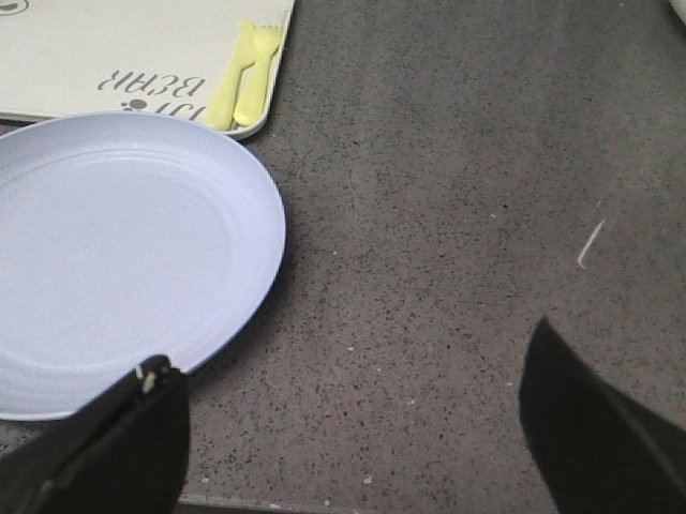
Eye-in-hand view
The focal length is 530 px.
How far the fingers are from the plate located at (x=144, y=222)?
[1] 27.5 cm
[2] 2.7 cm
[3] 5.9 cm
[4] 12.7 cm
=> [1] 27.5 cm
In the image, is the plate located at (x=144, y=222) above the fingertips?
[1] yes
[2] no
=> [1] yes
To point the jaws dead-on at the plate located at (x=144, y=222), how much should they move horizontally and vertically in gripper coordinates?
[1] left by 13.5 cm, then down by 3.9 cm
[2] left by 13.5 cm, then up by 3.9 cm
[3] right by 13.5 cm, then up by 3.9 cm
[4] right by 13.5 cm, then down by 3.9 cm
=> [1] left by 13.5 cm, then down by 3.9 cm
